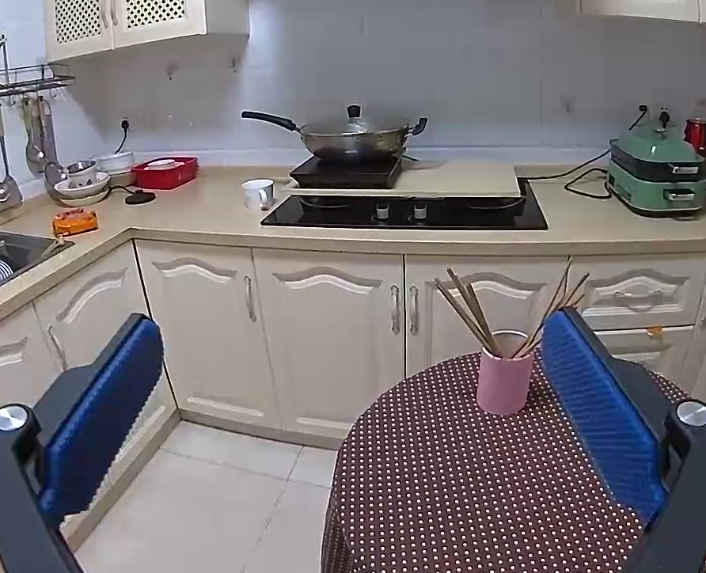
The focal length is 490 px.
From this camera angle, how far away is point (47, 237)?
3.967 ft

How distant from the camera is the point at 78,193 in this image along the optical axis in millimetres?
1496

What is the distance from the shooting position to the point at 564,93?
1.395 metres

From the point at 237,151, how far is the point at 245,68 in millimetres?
319

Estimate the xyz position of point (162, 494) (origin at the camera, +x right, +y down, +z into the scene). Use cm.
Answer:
(-58.3, 68.5, 136.7)

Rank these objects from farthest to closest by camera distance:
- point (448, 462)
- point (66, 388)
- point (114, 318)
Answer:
point (114, 318)
point (448, 462)
point (66, 388)

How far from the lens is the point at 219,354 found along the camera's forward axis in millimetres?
1464

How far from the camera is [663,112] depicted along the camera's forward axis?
1.315 meters

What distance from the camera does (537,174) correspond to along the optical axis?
1506mm

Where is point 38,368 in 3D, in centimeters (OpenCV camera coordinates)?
(-74.8, 23.9, 99.8)

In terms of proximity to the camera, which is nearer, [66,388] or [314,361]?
[66,388]

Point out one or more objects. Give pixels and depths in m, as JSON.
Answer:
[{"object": "brown dotted cloth", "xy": [475, 513], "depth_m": 0.551}, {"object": "pink cup", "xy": [504, 383], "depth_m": 0.680}, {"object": "wok", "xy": [358, 140], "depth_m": 1.266}, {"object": "L-shaped counter", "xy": [191, 220], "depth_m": 1.363}, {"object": "green cooker", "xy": [658, 172], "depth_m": 1.059}]

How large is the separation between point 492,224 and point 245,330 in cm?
74.4

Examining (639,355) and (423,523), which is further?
(639,355)

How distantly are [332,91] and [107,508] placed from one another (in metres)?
1.572

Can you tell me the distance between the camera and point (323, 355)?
1.369 m

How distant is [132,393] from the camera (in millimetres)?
105

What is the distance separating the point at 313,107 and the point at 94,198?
2.813 feet
